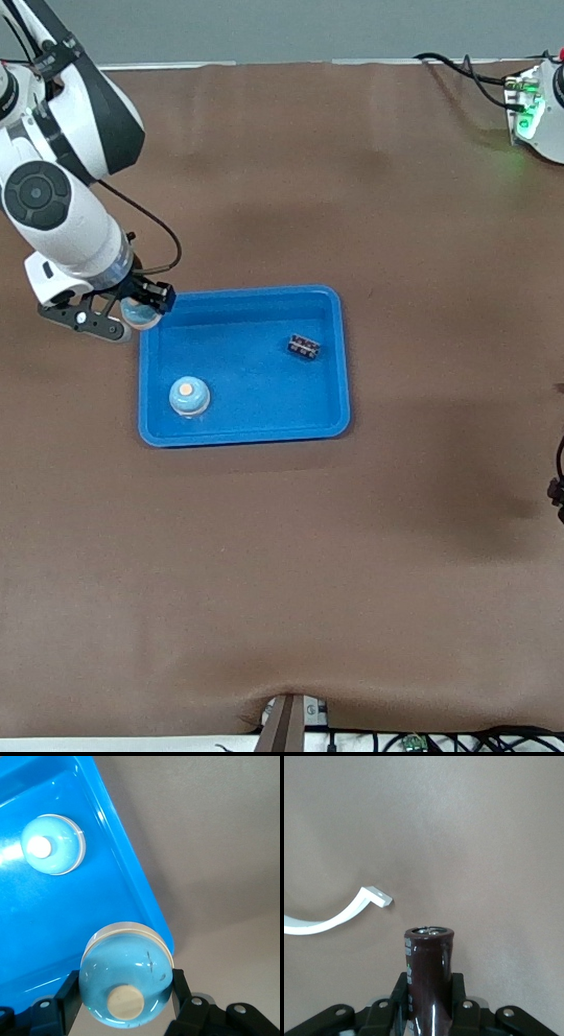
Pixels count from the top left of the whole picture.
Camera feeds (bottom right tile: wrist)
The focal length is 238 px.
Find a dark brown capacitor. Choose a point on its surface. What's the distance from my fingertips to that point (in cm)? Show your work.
Where the fingertips would meet: at (431, 994), depth ≈ 16.4 cm
Dark brown capacitor: at (429, 983), depth ≈ 12.9 cm
Ahead = object depth - fingertip depth = 12.9 - 16.4 = -3.5 cm
Right of the fingertips ≈ 0.1 cm
Down from the fingertips ≈ -2.0 cm
Straight-line distance = √(ahead² + right² + down²) = √((-3.5)² + 0.1² + (-2.0)²) = 4.0 cm
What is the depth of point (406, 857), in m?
0.235
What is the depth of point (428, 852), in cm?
23.4
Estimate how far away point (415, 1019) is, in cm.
13.2
